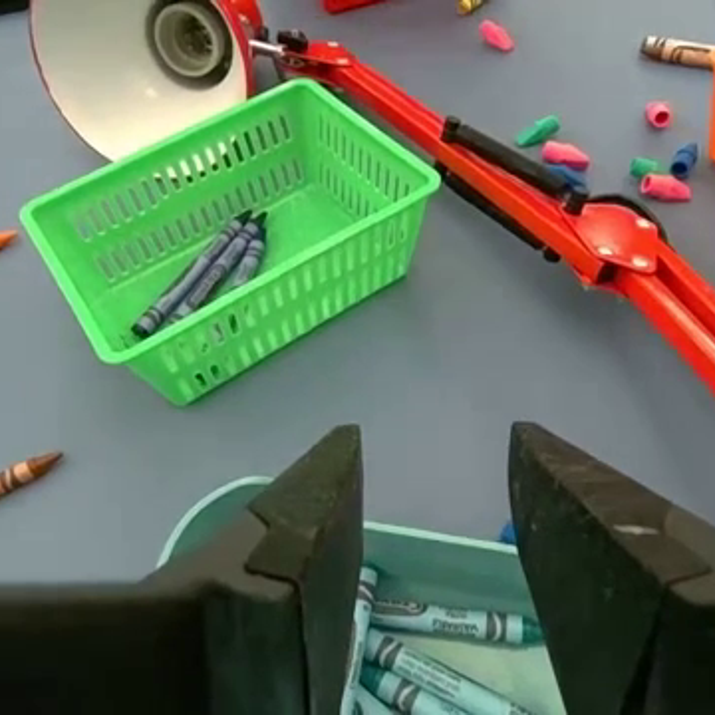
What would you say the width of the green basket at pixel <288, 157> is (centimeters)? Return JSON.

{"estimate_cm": 15.1}

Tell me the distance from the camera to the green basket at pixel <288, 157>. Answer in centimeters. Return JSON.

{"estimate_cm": 34.0}

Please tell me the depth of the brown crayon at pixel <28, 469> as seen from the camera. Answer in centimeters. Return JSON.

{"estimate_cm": 25.9}

